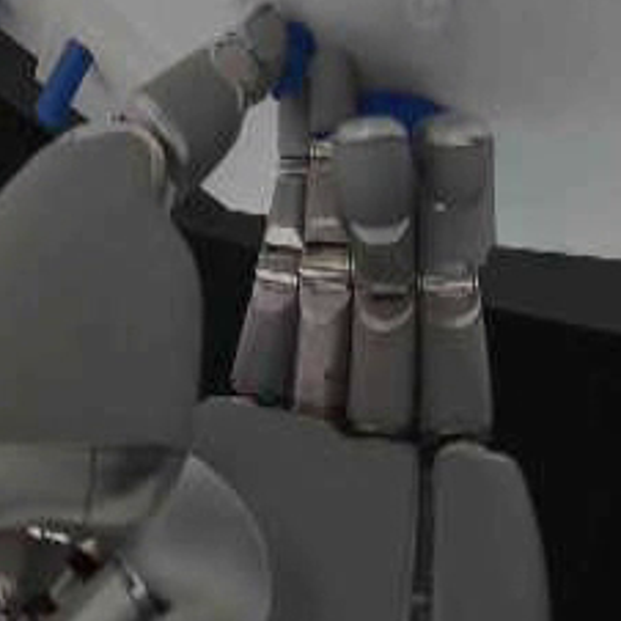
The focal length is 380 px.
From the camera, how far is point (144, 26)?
0.413 feet

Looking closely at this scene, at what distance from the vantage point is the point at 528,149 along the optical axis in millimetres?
119

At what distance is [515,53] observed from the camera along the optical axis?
0.088 meters

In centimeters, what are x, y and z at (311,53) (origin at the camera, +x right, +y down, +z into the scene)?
(0.3, -6.7, 11.1)

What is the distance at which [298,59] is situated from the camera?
10.8 centimetres

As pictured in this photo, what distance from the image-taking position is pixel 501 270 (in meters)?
0.226

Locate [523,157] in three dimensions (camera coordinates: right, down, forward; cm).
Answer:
(8.0, -3.9, 12.4)

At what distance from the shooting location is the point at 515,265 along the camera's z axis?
21.1 centimetres

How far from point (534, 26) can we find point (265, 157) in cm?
16.5

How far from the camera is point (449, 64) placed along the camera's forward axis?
0.101 metres

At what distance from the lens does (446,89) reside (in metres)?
0.110

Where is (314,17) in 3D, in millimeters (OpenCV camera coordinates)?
(4, -72, 102)

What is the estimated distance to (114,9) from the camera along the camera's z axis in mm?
120
